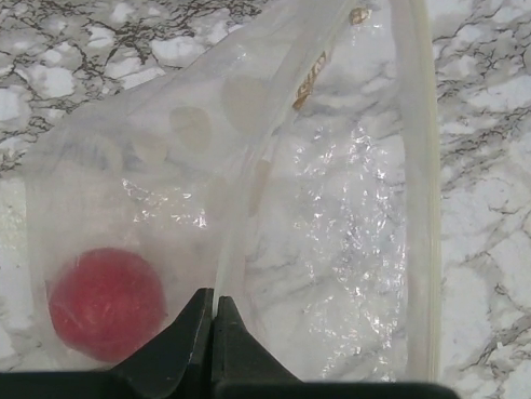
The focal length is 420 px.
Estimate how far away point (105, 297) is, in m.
0.254
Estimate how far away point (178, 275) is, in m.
0.327
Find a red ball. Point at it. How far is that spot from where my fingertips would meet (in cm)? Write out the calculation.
Where the fingertips would meet: at (212, 306), depth ≈ 14.9 cm
Red ball: at (106, 301), depth ≈ 25.4 cm
Ahead = object depth - fingertip depth = 25.4 - 14.9 = 10.5 cm
Right of the fingertips ≈ -6.8 cm
Down from the fingertips ≈ 1.0 cm
Distance = sqrt(ahead^2 + right^2 + down^2) = sqrt(10.5^2 + (-6.8)^2 + 1.0^2) = 12.5 cm
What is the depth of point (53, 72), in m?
0.299
